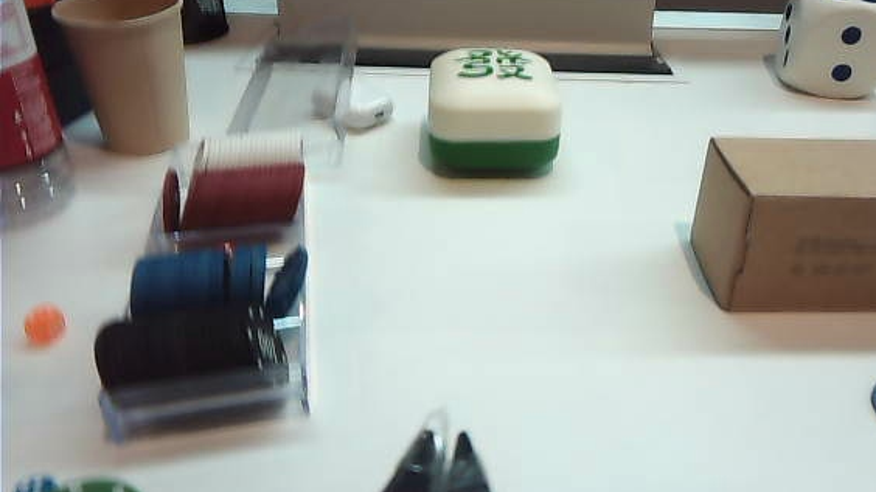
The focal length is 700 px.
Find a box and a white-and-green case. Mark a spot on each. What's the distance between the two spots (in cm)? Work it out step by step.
Box: at (847, 224), depth ≈ 33.5 cm
White-and-green case: at (494, 109), depth ≈ 44.0 cm
Gap across the image ≈ 18.1 cm
Depth gap = 44.0 − 33.5 = 10.5 cm
Distance = √(gap across the image² + depth gap²) = √(18.1² + 10.5²) = 20.9 cm
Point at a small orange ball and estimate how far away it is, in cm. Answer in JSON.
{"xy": [45, 323], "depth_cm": 32.0}
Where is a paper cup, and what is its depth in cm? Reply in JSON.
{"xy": [132, 65], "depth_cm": 44.3}
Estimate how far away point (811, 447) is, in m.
0.286
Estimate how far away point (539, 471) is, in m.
0.272
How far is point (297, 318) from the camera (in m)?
0.322
